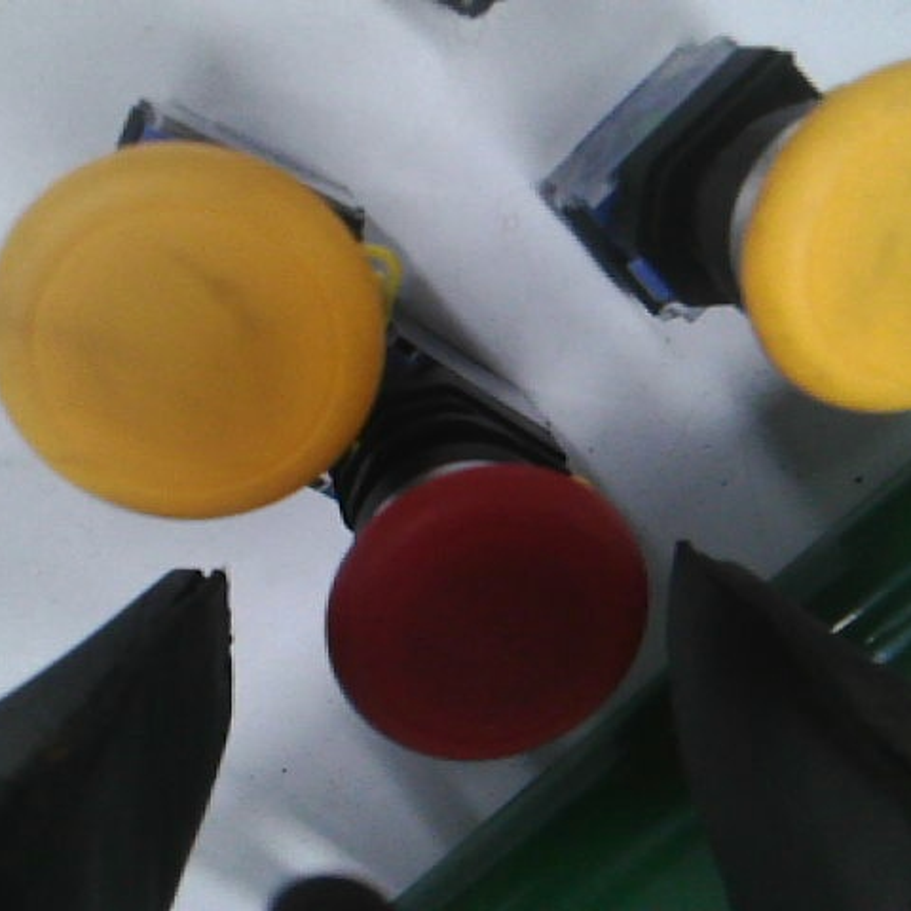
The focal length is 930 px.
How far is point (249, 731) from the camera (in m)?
0.196
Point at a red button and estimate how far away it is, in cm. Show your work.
Pixel: (488, 621)
Edges: (373, 725), (600, 498)
Apparent span = sqrt((600 - 373)**2 + (725 - 498)**2) = 321 px
Actual span ~ 3.8 cm
Distance = focal length * actual span / apparent span = 930 * 3.8 / 321 = 11.0 cm
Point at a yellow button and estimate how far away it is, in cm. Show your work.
Pixel: (185, 321)
Edges: (184, 143), (184, 515)
Apparent span = 515 - 143 = 372 px
Actual span ~ 3.7 cm
Distance = focal length * actual span / apparent span = 930 * 3.7 / 372 = 9.2 cm
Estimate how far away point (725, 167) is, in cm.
12.1
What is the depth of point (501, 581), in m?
0.106
